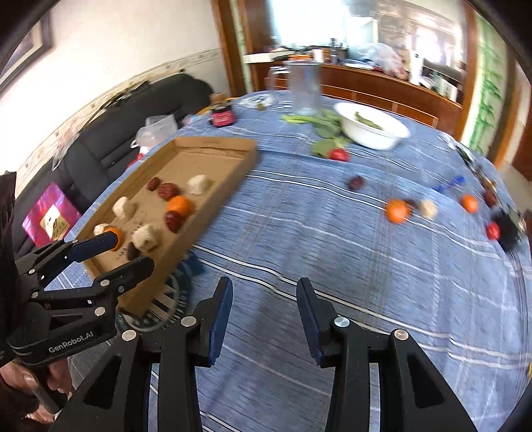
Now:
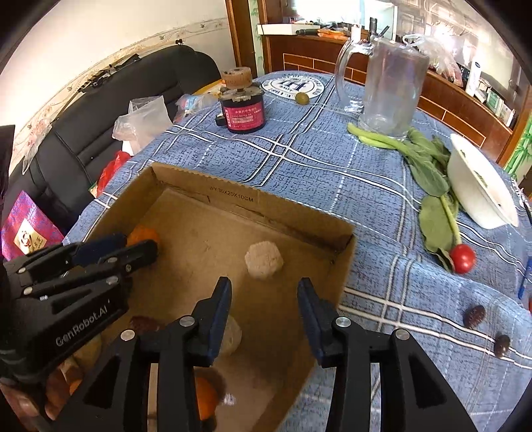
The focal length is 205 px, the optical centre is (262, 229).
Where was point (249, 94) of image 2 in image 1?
[224, 105]
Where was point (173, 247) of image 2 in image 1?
[184, 169]
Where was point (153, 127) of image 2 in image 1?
[166, 136]
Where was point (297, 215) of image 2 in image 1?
[235, 143]
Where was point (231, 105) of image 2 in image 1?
[215, 112]
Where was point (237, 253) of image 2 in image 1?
[212, 165]
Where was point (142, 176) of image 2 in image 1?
[170, 143]
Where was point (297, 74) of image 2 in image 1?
[263, 93]
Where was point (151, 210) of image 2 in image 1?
[173, 160]
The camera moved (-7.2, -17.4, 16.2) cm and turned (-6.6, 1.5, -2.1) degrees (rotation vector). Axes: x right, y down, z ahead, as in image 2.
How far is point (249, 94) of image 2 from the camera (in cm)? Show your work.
Same point in image 1: (224, 105)
Lens distortion: too large to triangulate
Estimated depth ~ 21.5 cm
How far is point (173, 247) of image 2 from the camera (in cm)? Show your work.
Same point in image 1: (184, 169)
Lens distortion: too large to triangulate
Estimated depth ~ 17.0 cm
